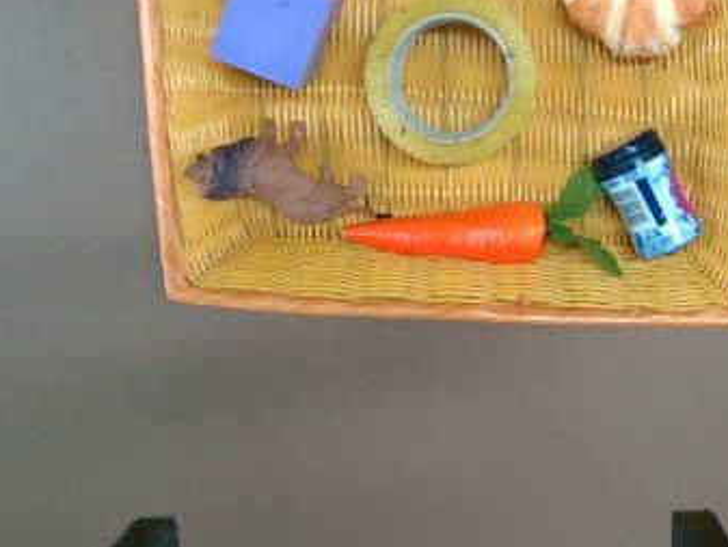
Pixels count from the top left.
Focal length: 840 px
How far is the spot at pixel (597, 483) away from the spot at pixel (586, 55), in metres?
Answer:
0.319 m
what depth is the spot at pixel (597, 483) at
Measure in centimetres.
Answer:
62.5 cm
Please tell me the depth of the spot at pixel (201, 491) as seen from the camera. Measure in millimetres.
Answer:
683 mm
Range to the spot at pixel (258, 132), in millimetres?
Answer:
609 mm
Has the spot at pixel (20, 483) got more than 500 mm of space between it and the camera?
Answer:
yes
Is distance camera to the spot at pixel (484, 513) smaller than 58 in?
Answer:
yes
